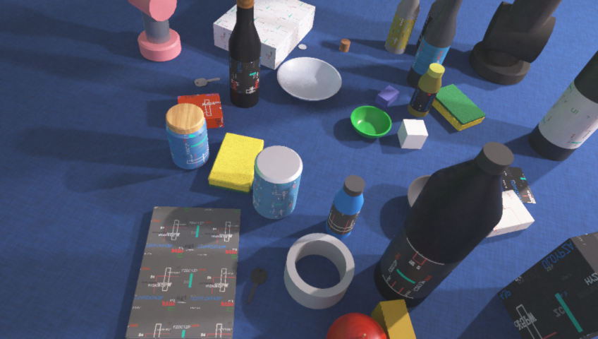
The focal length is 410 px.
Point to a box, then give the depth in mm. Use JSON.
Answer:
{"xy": [271, 27], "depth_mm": 925}

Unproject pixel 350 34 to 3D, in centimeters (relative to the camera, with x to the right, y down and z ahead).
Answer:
(13.1, -34.5, 104.4)

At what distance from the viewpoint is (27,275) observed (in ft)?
1.91

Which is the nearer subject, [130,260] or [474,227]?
[474,227]

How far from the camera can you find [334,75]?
2.964ft

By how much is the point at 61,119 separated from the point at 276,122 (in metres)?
0.41

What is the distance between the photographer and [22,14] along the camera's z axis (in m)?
0.95

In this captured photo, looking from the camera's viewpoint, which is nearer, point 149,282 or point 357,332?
point 357,332

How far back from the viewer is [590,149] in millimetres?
879

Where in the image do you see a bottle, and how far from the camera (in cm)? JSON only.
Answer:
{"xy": [443, 226], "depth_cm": 44.4}

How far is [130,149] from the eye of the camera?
0.74m

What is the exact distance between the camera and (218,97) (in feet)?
2.66

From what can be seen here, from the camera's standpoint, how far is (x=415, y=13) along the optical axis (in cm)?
93.2

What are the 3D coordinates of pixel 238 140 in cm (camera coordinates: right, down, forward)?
(-11.1, -5.3, 75.1)

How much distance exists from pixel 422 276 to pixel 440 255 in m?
0.06

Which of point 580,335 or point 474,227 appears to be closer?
point 474,227

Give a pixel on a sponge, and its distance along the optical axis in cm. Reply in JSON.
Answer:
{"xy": [235, 163], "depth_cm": 71.8}

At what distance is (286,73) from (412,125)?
0.975ft

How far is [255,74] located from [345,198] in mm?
329

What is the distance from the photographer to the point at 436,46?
33.35 inches
